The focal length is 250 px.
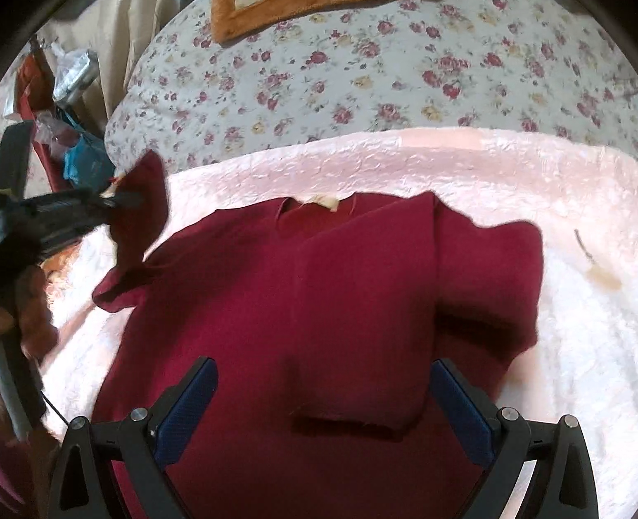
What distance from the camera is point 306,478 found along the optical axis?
0.344 feet

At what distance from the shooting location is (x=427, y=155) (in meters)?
0.257

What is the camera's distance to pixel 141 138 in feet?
1.588

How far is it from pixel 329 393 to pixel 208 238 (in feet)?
0.791

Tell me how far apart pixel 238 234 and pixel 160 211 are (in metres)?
0.118

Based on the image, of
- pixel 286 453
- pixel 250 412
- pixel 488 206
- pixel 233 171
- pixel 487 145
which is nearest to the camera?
pixel 286 453

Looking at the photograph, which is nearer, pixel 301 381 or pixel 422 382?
pixel 422 382

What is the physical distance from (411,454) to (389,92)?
37.5cm

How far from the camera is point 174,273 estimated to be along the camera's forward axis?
0.857ft

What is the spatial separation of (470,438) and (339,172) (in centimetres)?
30.4

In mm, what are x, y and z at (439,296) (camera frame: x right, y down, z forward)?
(79, 23, 152)

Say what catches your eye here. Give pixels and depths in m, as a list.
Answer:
- pale pink fleece blanket [523,168]: 0.212 m
- dark red shirt [317,324]: 0.175 m

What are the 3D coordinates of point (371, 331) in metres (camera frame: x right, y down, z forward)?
(0.035, 0.047, 0.160)

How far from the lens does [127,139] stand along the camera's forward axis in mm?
507

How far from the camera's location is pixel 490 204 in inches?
9.61

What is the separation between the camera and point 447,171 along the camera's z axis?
0.259m

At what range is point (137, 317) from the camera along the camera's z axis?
0.238 meters

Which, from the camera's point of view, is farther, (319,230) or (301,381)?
(319,230)
